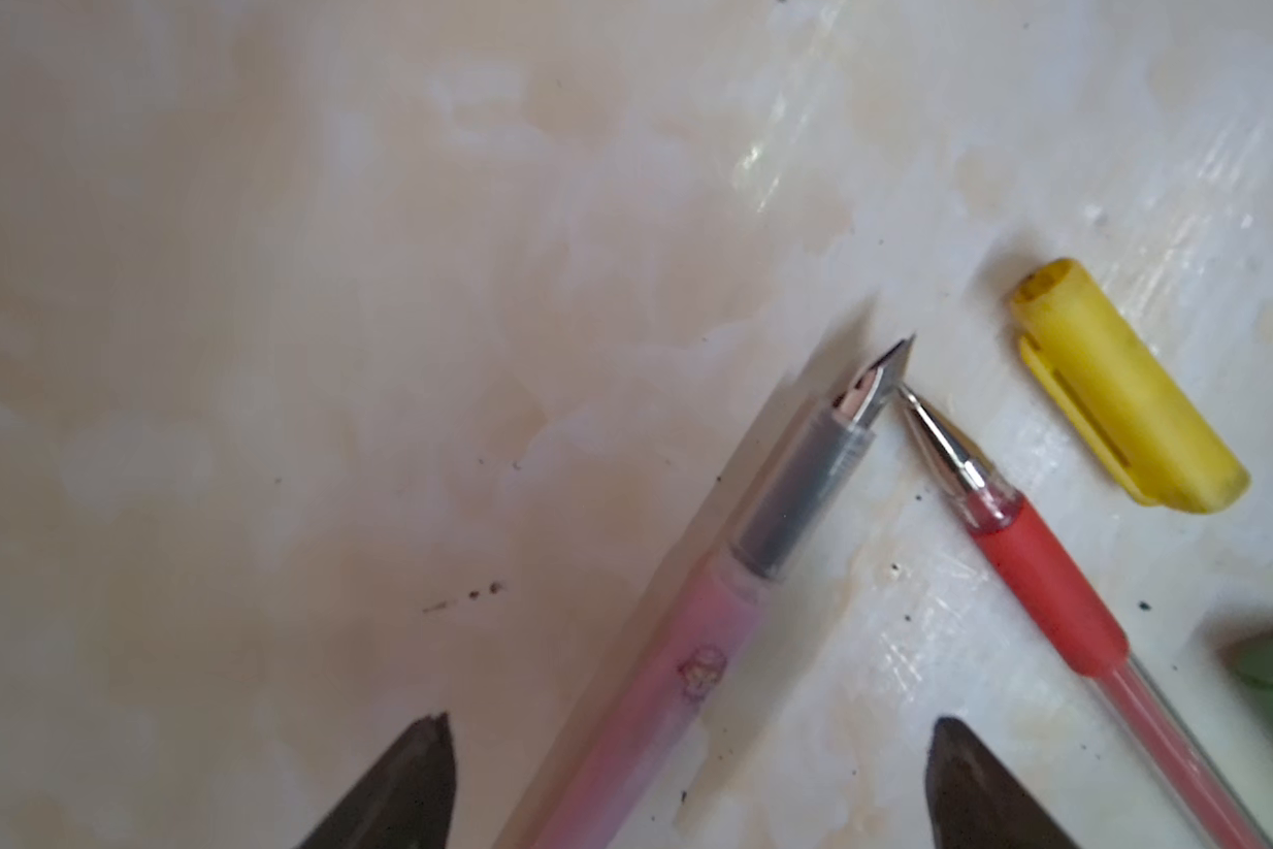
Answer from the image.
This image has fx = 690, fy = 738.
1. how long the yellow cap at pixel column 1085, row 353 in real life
About 42 millimeters
